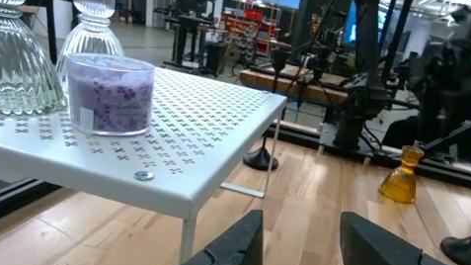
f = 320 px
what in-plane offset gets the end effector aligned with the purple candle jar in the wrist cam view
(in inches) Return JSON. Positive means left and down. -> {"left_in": 4.4, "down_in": -1.7}
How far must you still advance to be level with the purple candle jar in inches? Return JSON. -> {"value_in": 4.2}
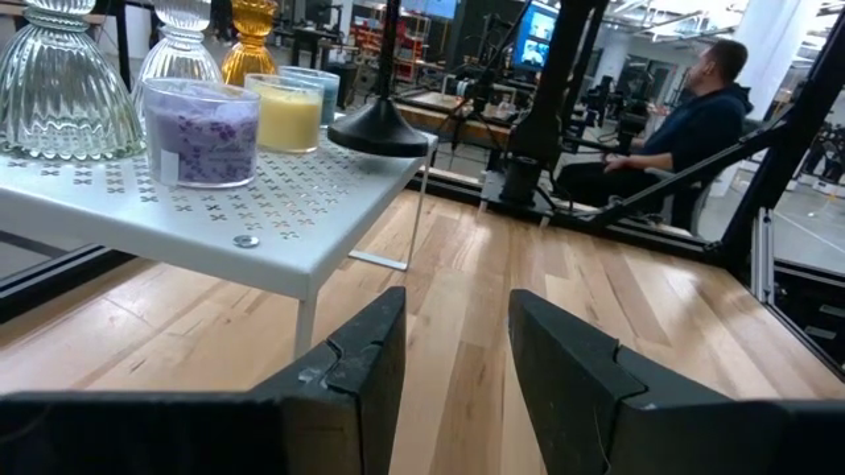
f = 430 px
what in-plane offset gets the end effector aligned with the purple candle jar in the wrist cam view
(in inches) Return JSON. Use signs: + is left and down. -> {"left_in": 4.7, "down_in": -1.7}
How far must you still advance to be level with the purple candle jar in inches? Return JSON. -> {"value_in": 4.6}
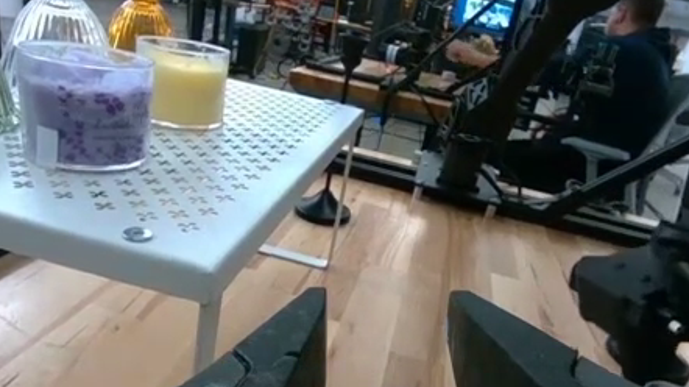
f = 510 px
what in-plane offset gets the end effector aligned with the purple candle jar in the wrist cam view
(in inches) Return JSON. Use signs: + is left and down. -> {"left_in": 4.7, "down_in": -1.7}
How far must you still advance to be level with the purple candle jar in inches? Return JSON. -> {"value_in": 4.6}
